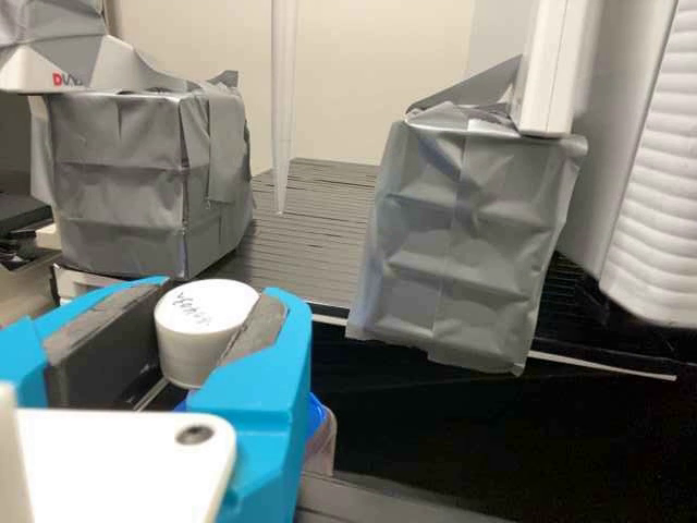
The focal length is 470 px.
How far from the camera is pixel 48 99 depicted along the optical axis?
284 mm

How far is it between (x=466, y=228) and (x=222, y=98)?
197 mm

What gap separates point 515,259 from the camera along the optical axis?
0.743 feet

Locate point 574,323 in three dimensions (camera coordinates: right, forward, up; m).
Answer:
(0.138, 0.293, -0.037)

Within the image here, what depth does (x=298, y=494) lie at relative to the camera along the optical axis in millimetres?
162

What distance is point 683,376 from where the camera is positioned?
0.26 meters

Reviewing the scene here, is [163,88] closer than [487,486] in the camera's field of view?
Yes

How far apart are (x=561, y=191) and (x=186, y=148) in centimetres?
20.5

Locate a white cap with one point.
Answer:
(204, 326)

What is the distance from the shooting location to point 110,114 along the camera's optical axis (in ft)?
0.91

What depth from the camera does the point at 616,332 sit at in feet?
0.92

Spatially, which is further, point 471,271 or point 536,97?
point 471,271

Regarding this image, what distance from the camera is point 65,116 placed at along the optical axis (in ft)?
0.94

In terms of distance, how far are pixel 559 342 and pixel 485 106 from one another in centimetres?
13.9

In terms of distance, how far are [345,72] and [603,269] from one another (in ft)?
2.19

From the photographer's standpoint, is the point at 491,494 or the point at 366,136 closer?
the point at 491,494

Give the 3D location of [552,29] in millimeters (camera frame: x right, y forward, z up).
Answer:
(81, 192, 93)

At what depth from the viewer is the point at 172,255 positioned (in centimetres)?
29.8
